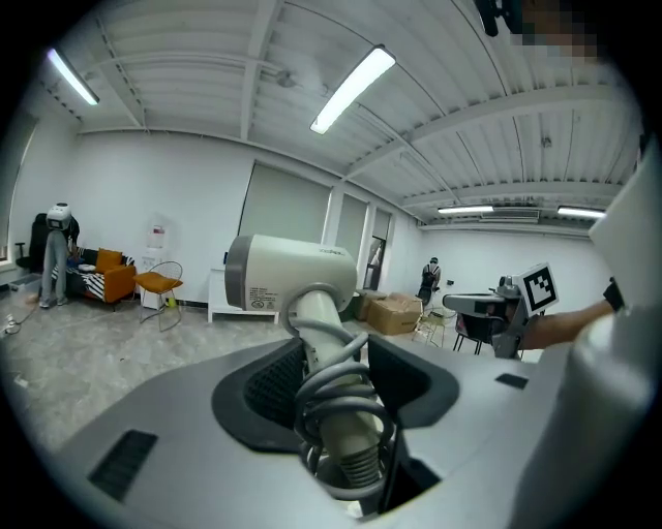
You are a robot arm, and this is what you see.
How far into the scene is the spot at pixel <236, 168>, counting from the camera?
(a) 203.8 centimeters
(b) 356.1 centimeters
a

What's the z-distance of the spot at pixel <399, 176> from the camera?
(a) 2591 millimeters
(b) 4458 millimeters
a

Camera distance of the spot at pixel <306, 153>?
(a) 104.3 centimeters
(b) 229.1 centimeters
b

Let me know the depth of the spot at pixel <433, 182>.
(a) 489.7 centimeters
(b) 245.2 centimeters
b

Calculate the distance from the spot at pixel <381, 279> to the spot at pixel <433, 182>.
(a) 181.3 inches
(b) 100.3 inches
b

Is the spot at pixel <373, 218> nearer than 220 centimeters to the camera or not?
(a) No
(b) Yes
a

